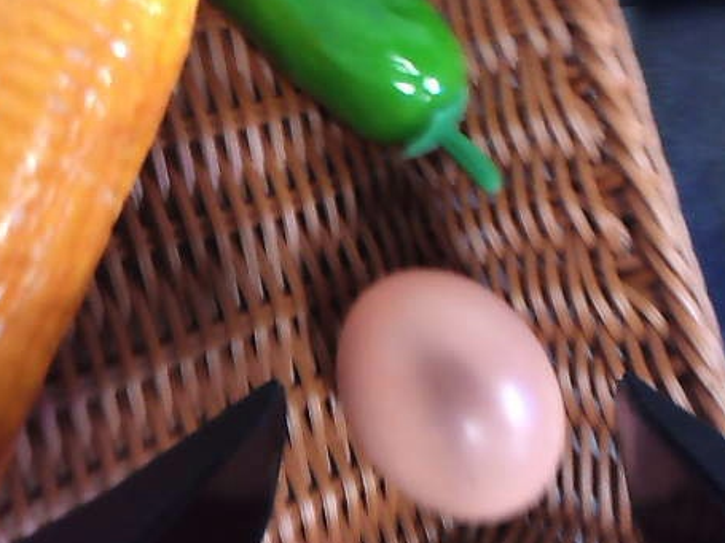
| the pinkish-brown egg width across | 2.2 inches. |
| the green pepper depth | 5.7 inches. |
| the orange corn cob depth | 4.1 inches. |
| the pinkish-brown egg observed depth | 5.7 inches. |
